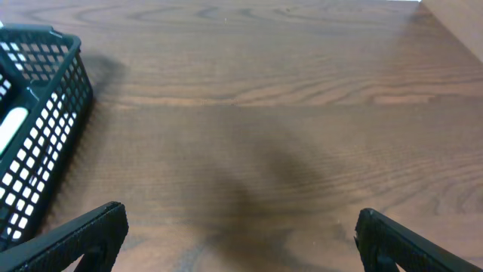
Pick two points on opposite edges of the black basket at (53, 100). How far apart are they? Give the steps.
Physical size ≈ 21.8 cm
Edges: (46, 26), (46, 211)
Apparent size = 211 − 26 = 185 px
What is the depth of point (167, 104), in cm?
36.1
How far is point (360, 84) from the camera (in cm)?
41.7
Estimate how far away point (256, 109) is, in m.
0.368
